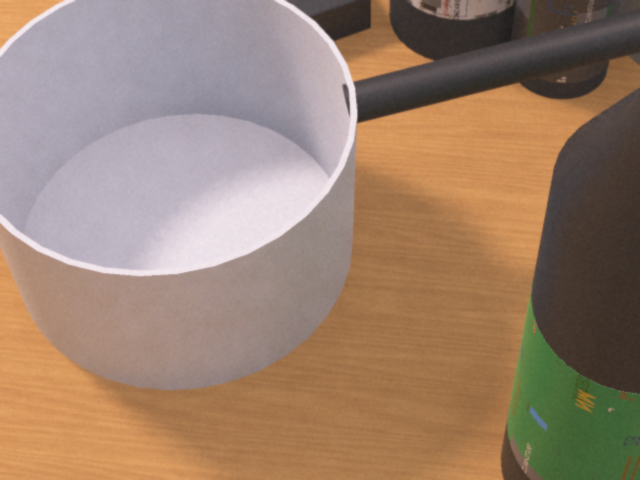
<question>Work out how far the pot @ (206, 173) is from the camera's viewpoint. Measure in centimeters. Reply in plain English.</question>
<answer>It's roughly 81.3 cm from the lens.</answer>
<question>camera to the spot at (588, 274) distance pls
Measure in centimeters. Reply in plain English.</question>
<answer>Roughly 50.4 cm.</answer>
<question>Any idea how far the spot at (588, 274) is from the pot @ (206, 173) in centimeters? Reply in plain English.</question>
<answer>About 35.4 cm apart.</answer>
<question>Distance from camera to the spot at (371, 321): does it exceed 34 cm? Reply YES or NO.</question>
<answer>YES</answer>
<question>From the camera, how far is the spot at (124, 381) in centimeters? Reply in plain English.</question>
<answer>73.3 cm.</answer>
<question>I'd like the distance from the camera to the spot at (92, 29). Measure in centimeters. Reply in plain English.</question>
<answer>That's 76.5 cm.</answer>
